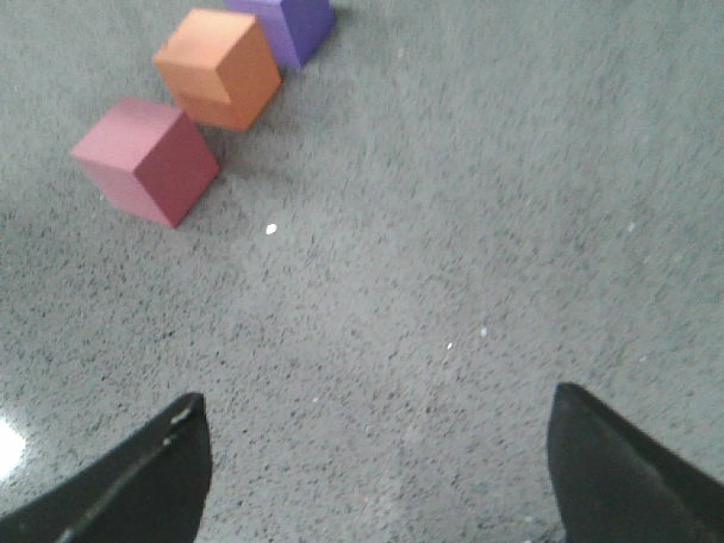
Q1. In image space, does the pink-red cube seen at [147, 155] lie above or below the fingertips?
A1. above

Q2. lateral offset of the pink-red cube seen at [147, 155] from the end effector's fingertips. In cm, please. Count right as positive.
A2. -15.5

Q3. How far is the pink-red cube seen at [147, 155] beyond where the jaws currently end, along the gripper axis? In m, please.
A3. 0.287

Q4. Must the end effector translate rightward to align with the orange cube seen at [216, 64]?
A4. no

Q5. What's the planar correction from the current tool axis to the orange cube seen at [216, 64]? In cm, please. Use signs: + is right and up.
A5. -12.1, 6.2

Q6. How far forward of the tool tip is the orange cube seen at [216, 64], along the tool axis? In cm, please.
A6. 34.9

